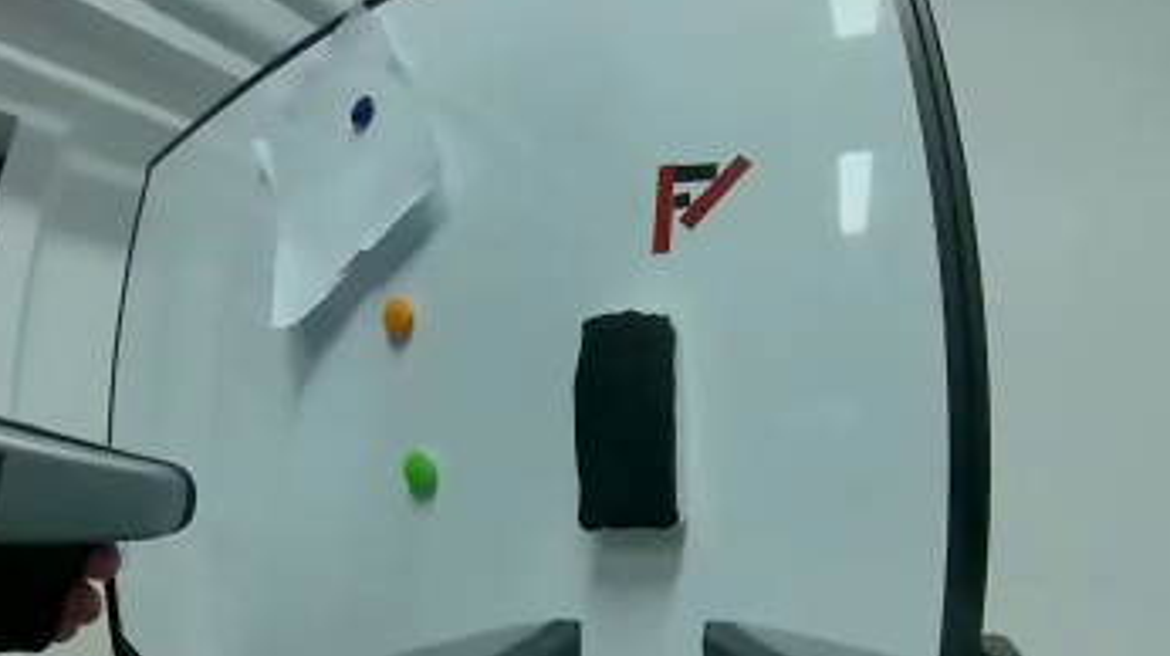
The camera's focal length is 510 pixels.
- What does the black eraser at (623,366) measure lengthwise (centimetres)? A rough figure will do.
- 11 cm.
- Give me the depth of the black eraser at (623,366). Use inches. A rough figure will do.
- 10 in.
